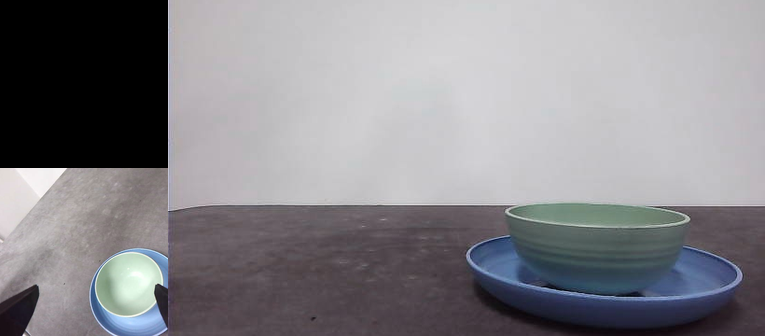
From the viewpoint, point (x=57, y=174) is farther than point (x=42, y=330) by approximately 26 inches.
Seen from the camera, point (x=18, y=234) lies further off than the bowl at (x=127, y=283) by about 15 inches.
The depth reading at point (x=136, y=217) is 18 inches.
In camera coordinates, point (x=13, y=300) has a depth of 4 inches.
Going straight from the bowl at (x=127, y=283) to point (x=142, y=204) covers 11 inches.
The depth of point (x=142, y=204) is 19 inches.
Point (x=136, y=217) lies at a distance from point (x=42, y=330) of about 16 inches.
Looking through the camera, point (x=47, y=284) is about 19 inches away.
